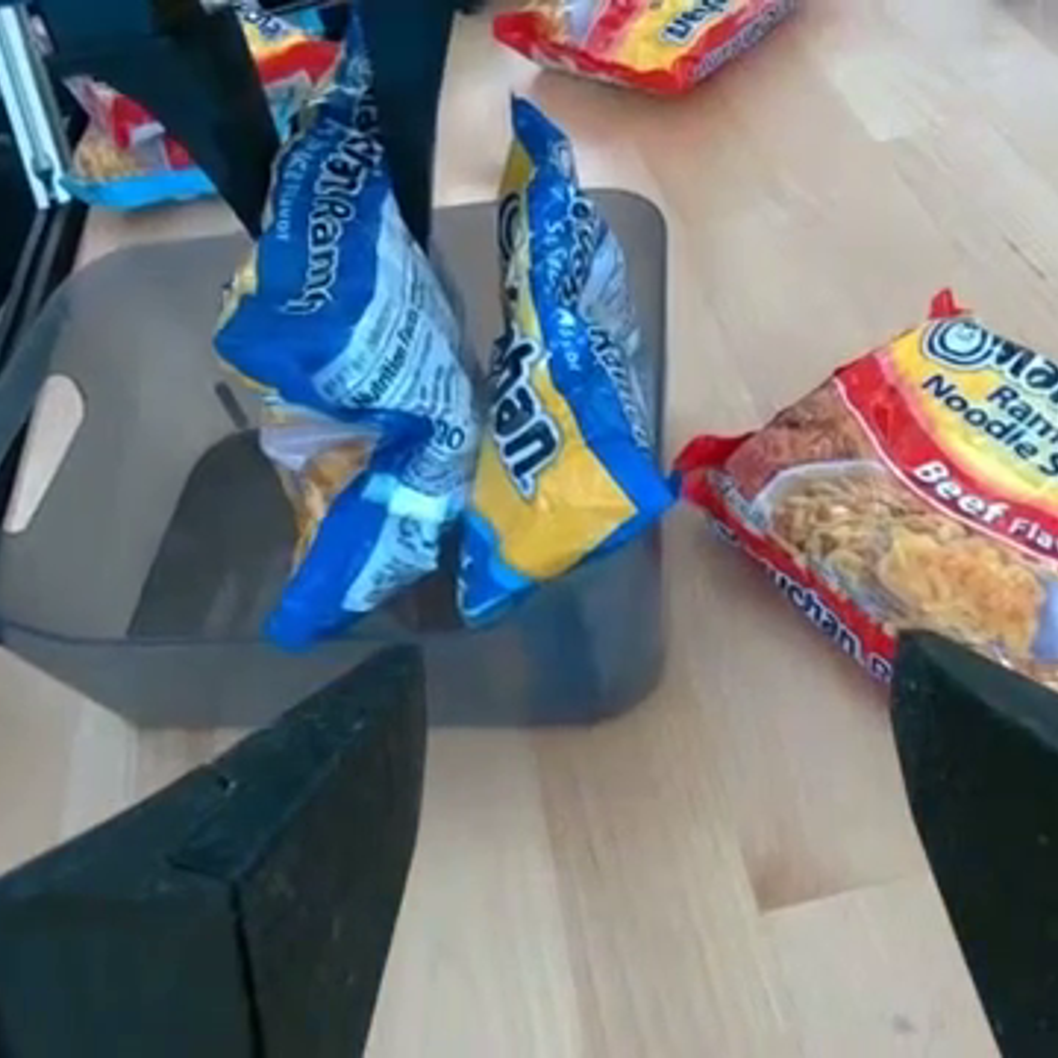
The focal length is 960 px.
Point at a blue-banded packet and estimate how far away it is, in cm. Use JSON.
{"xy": [339, 327], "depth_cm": 18.6}
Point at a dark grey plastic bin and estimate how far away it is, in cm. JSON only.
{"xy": [124, 592], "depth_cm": 32.2}
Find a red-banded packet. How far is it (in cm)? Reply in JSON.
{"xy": [965, 498], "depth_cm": 25.2}
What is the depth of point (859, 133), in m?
0.414
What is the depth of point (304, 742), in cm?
7.8
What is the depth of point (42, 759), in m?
0.292
